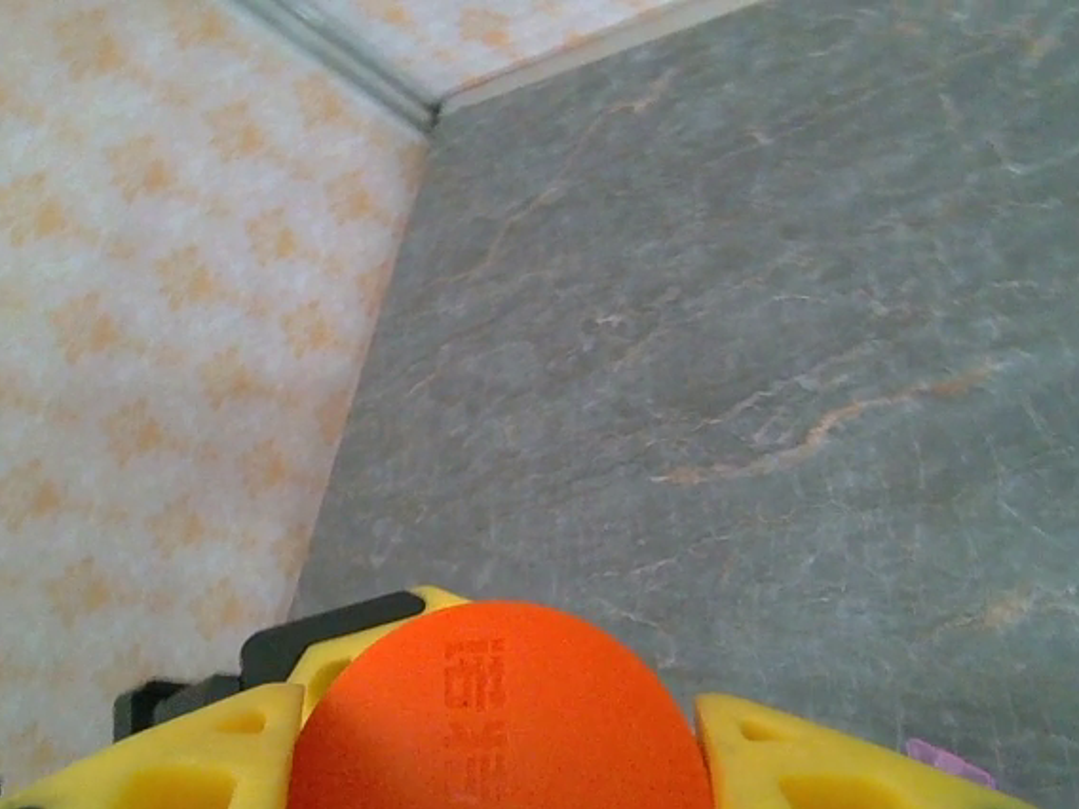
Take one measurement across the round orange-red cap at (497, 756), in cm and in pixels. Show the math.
Actual span: about 4.1 cm
Opposite edges: (293, 756), (700, 756)
Span in the image = 700 - 293 = 407 px
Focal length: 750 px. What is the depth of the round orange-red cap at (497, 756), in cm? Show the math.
Depth = focal length * actual span / span in the image = 750 * 4.1 / 407 = 7.6 cm
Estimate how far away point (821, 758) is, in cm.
7.2
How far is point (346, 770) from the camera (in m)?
0.073
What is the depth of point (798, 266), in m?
0.400
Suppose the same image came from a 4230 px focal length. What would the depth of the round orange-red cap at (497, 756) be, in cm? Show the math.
Depth = focal length * actual span / span in the image = 4230 * 4.1 / 407 = 42.6 cm
